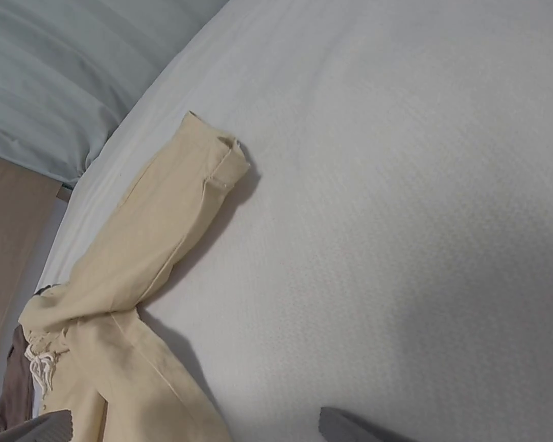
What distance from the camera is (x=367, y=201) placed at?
0.12 meters

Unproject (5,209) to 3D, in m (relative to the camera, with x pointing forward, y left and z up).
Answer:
(0.802, 1.181, 0.127)

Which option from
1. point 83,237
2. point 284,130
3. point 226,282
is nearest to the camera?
point 226,282

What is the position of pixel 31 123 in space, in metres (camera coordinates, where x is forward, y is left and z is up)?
(0.893, 1.077, 0.542)

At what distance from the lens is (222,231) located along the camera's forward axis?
0.17 metres

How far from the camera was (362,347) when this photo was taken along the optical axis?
0.291 ft

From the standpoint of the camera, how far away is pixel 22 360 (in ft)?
0.93

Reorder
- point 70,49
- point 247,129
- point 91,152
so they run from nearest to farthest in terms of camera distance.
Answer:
point 247,129
point 70,49
point 91,152

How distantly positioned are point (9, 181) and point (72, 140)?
384 millimetres

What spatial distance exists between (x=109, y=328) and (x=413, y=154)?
223mm

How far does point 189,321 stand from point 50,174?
1.47m

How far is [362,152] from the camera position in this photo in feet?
0.44

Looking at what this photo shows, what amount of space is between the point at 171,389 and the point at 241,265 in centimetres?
8.0

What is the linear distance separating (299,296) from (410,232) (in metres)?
0.05

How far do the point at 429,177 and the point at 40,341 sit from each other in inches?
19.04

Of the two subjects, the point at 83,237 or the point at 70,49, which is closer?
the point at 83,237

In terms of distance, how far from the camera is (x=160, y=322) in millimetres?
166

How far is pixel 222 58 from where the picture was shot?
0.40 m

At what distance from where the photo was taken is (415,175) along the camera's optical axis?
110 mm

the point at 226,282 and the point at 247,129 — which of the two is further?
the point at 247,129

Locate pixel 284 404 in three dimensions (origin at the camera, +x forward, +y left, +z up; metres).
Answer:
(0.091, -0.007, -0.071)

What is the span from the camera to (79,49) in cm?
79.8

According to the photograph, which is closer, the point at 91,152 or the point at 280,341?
the point at 280,341
